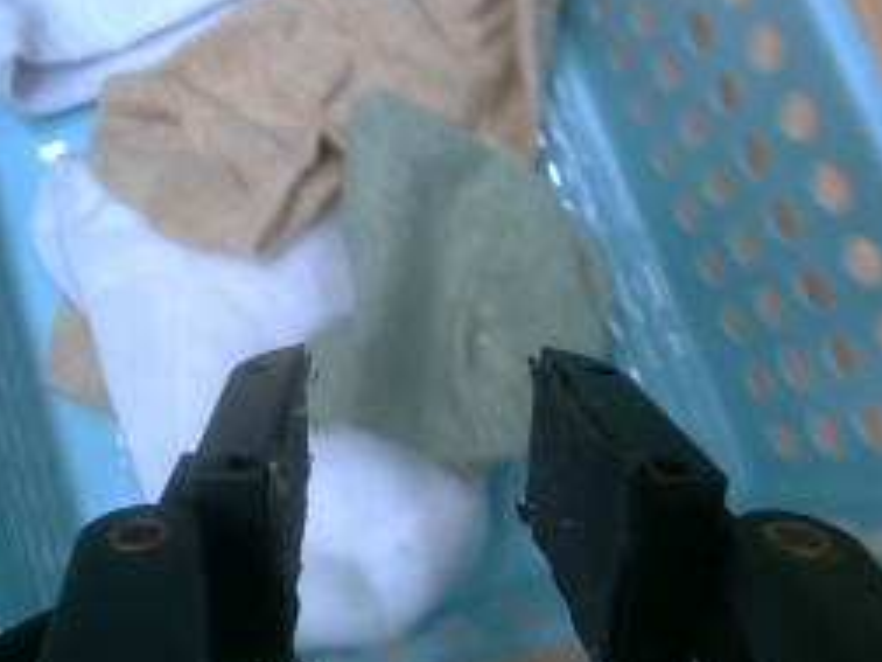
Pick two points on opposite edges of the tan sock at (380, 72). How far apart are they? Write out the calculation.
True span ≈ 12.8 cm
Opposite edges: (98, 176), (555, 9)
Span in pixels = √((555 - 98)² + (176 - 9)²) = 487 px
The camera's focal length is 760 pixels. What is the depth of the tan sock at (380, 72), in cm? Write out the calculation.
Distance from the camera = focal length × true span / span in pixels = 760 × 12.8 / 487 = 20.0 cm
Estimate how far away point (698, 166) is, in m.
0.178
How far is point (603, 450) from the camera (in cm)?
8.0
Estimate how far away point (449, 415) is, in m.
0.169
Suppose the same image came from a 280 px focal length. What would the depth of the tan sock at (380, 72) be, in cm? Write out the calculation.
Distance from the camera = focal length × true span / span in pixels = 280 × 12.8 / 487 = 7.4 cm
